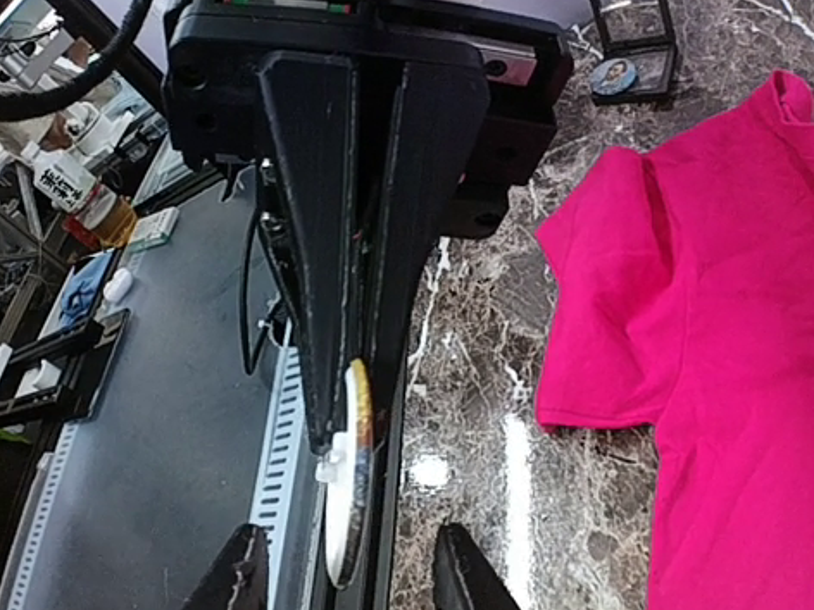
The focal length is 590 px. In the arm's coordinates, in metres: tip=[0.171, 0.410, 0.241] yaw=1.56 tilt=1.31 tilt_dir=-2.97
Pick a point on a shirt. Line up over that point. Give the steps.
Shirt: at (735, 266)
Spot straight below the gripper: (351, 550)
Error right in the picture ≈ 0.128 m
Error up in the picture ≈ 0.177 m
Picture right, in the arm's axes = (cos(yaw), sin(yaw)) = (cos(1.56), sin(1.56)) = (0.011, 1.000)
Picture up, in the arm's axes = (-sin(yaw), cos(yaw)) = (-1.000, 0.011)
Move = error right × picture right + error up × picture up = 0.128 × (0.011, 1.000) + 0.177 × (-1.000, 0.011) = (-0.176, 0.130) m
Target = tip + move = (0.171, 0.410) + (-0.176, 0.130) = (-0.005, 0.540) m
Distance to move = √((-0.176)² + 0.130²) = 0.219 m
Lined up before the move (within 0.02 m)? 0.219 ≥ 0.02, so no
